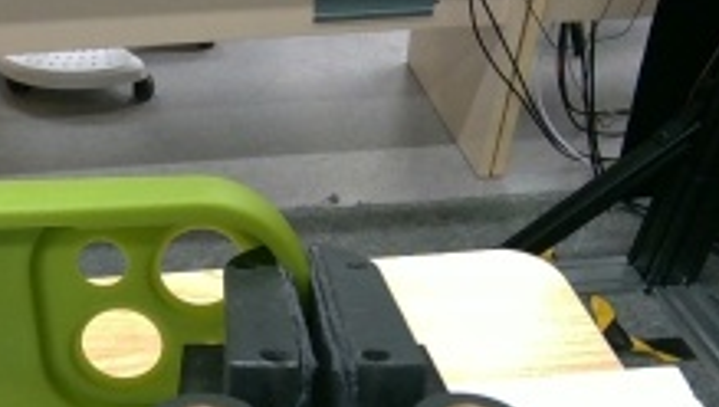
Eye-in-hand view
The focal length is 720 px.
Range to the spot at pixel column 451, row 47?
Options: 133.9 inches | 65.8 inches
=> 65.8 inches
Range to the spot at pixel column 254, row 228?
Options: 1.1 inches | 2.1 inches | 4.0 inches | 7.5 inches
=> 4.0 inches
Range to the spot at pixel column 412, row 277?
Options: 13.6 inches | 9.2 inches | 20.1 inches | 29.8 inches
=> 13.6 inches
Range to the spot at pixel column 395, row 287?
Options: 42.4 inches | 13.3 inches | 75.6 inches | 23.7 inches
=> 13.3 inches
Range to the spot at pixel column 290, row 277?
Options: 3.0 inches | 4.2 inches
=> 4.2 inches
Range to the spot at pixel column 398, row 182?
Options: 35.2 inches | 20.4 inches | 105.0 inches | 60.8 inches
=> 60.8 inches
